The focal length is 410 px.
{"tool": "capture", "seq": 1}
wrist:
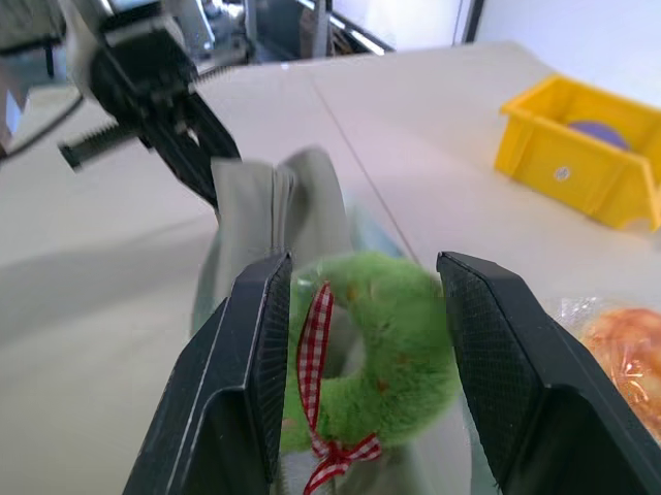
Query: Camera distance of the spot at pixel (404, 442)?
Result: The distance from the camera to the spot at pixel (404, 442) is 105 millimetres.
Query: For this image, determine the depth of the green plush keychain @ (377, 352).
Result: As far as I can tell, the green plush keychain @ (377, 352) is 98 millimetres from the camera.
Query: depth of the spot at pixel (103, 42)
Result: The depth of the spot at pixel (103, 42) is 196 millimetres.
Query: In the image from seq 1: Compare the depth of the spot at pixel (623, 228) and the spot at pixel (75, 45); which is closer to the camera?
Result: Of the spot at pixel (623, 228) and the spot at pixel (75, 45), the shallower in depth is the spot at pixel (75, 45).
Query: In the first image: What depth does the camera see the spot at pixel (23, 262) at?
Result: Relative to the camera, the spot at pixel (23, 262) sits at a depth of 365 millimetres.
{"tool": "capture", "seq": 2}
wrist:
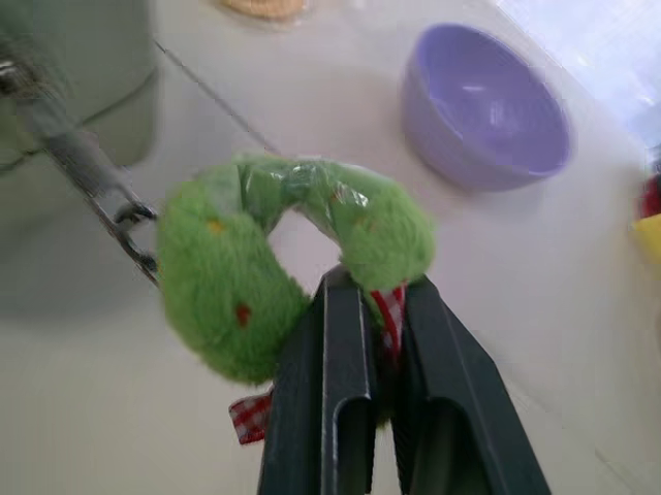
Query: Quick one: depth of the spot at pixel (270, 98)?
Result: The estimated depth of the spot at pixel (270, 98) from the camera is 289 millimetres.
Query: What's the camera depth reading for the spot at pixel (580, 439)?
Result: From the lens, the spot at pixel (580, 439) is about 277 millimetres away.
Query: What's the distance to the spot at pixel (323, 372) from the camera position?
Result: Measured from the camera, the spot at pixel (323, 372) is 60 millimetres away.
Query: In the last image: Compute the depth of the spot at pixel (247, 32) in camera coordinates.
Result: The camera sees the spot at pixel (247, 32) at a depth of 311 millimetres.
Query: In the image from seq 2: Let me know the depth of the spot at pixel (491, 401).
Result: The spot at pixel (491, 401) lies at roughly 60 millimetres from the camera.
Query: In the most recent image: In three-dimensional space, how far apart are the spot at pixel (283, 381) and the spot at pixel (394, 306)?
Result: The direct distance between the spot at pixel (283, 381) and the spot at pixel (394, 306) works out to 23 millimetres.
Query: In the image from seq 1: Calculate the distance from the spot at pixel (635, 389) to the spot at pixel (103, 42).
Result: Measured point to point, the spot at pixel (635, 389) and the spot at pixel (103, 42) are 366 millimetres apart.
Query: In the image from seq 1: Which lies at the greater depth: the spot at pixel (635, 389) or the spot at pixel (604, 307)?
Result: Comparing the spot at pixel (604, 307) and the spot at pixel (635, 389), the more distant object is the spot at pixel (604, 307).
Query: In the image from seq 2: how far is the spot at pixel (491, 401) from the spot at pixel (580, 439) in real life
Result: Straight-line distance, the spot at pixel (580, 439) to the spot at pixel (491, 401): 287 millimetres.
